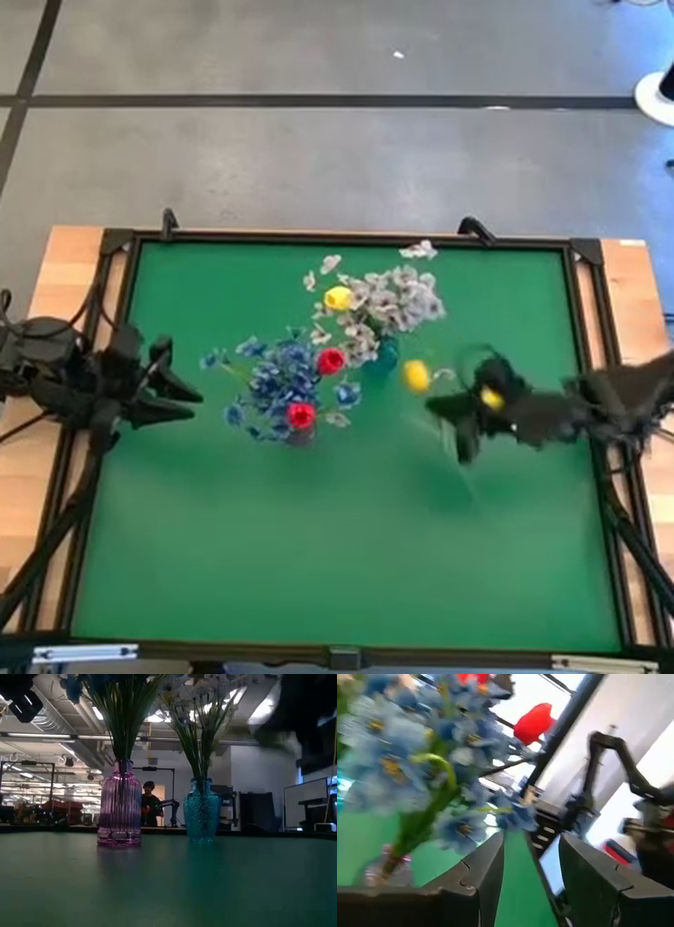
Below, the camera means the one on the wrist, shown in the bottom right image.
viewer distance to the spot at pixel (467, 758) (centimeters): 15.5
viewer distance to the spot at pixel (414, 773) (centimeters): 9.3
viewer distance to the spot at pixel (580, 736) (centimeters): 324.8
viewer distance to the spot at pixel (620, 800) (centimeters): 306.9
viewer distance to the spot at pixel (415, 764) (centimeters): 9.1
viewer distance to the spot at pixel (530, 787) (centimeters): 81.4
